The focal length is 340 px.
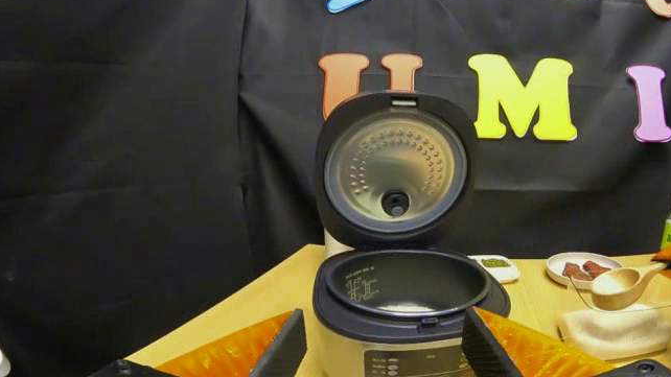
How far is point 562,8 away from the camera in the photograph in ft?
2.508

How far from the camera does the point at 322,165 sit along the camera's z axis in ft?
1.422

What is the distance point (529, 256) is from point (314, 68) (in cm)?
96.6

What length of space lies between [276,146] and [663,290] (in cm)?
113.7

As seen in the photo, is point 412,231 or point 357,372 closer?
point 357,372

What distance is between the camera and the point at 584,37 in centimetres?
76.6

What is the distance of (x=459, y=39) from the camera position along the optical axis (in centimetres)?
89.6

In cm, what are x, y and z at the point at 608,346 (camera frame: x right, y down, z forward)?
(34.3, 25.2, 28.1)

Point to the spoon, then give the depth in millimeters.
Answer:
[620,286], 306 millimeters

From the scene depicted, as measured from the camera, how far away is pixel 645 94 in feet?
2.272

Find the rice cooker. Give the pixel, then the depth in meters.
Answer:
(399, 324), 0.292 meters

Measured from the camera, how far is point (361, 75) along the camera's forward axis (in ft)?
3.179

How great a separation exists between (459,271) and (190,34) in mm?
992

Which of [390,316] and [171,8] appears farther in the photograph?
[171,8]

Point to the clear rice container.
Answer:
[620,331]

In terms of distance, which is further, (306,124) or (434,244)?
(306,124)

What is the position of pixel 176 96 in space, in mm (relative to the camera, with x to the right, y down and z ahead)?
(-471, -286, 851)

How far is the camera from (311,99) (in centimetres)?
99.4

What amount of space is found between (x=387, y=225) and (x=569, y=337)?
0.347m

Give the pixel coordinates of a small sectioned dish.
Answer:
(495, 267)

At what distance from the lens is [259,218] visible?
1075 millimetres
